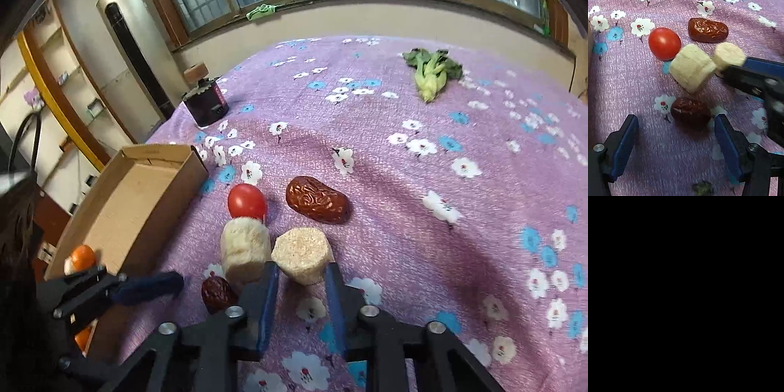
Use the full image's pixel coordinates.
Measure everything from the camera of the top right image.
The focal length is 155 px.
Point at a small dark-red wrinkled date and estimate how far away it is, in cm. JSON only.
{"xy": [690, 113], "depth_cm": 11.4}
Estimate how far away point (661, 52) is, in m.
0.140
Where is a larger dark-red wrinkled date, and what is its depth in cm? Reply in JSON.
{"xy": [707, 30], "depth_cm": 15.0}
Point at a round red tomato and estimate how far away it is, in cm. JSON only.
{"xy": [664, 43], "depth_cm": 13.6}
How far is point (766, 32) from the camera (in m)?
0.168
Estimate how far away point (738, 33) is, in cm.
17.5
